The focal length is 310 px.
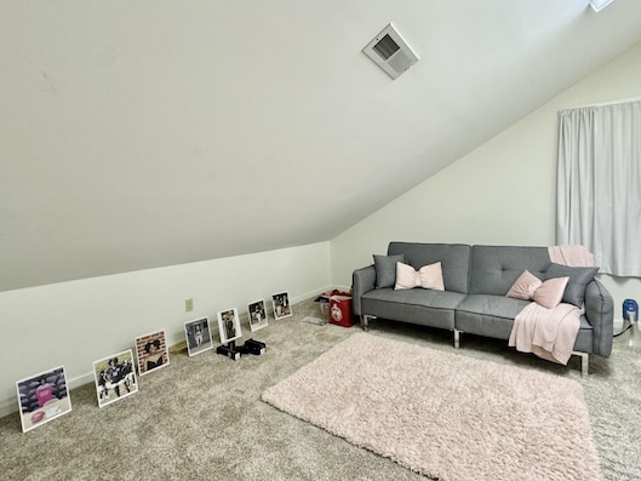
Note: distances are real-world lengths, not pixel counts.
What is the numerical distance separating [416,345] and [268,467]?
5.35 ft

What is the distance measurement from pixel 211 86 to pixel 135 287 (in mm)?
1959

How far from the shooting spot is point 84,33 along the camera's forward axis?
92cm

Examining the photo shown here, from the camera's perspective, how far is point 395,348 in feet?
8.78

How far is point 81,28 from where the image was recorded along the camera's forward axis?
91 cm

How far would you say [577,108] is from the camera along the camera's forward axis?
2.84 m

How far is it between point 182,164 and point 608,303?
2766 mm

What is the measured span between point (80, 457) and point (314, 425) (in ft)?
3.85

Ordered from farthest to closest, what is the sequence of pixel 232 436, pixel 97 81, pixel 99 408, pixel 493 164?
pixel 493 164, pixel 99 408, pixel 232 436, pixel 97 81

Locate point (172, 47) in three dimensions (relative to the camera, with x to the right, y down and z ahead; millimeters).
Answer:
(-503, -663, 1076)

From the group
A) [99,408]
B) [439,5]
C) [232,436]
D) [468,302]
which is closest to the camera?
[439,5]

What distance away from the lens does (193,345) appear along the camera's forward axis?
277 cm

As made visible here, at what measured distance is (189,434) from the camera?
5.82 feet

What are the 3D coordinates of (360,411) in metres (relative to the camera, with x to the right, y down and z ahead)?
(0.24, 1.00, 1.87)

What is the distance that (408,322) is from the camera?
3089mm

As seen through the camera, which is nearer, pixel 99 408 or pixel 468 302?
pixel 99 408

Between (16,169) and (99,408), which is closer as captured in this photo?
(16,169)

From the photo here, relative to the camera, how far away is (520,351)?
2440 millimetres

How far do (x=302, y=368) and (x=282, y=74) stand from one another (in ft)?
6.49

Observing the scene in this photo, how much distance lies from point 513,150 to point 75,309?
13.7 ft

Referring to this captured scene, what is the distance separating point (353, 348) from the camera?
2710 mm

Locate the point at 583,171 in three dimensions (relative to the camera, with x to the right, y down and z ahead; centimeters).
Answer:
(250, -66, 281)

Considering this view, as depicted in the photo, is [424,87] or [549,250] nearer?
[424,87]
